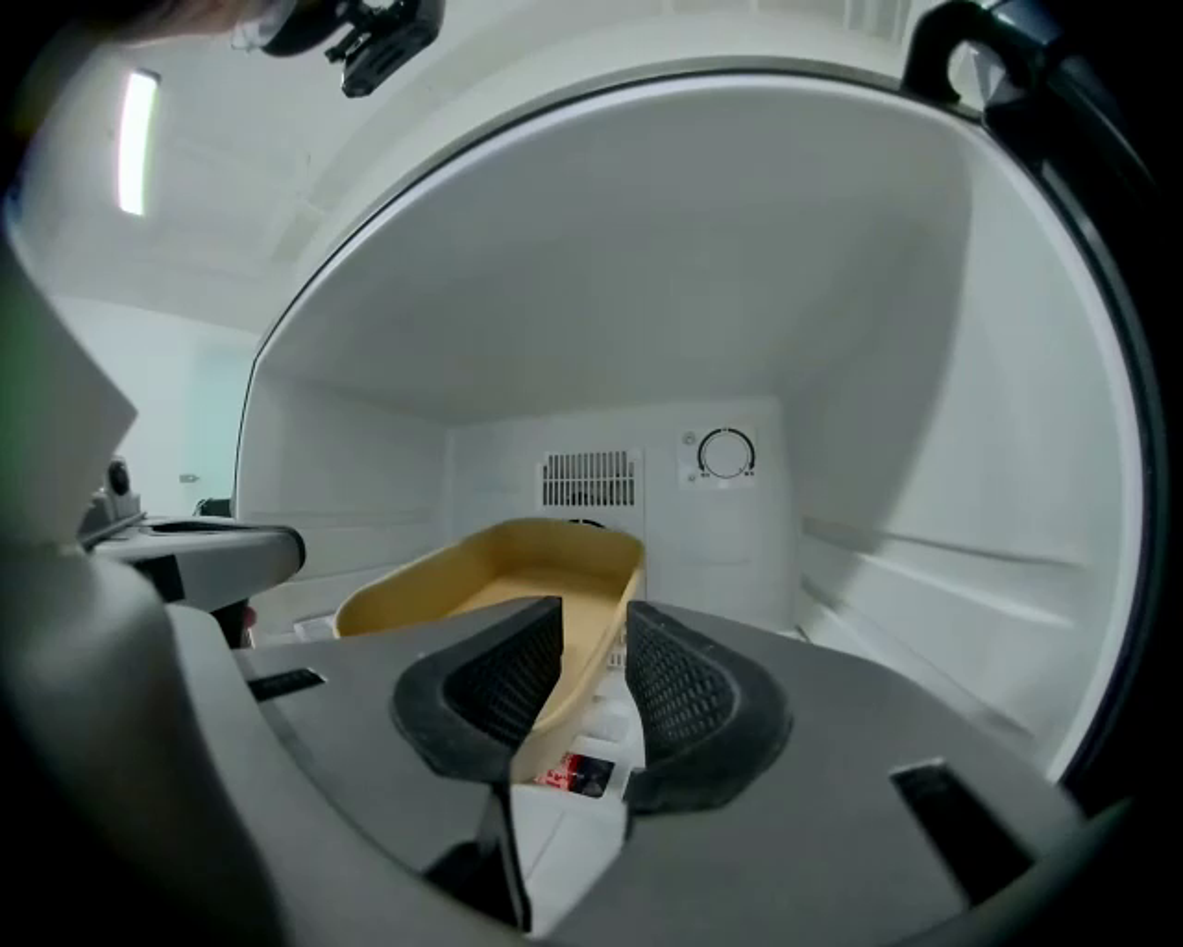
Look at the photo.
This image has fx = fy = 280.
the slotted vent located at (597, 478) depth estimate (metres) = 0.253
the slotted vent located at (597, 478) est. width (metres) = 0.050
